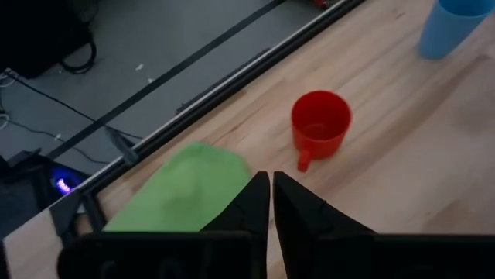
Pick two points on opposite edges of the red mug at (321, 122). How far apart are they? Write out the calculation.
Real size ≈ 10.6 cm
Edge pixels: (319, 91), (324, 158)
Apparent size = sqrt((324 - 319)^2 + (158 - 91)^2) = 67 px
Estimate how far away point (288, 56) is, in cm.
53.5
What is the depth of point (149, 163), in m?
0.48
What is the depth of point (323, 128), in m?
0.44
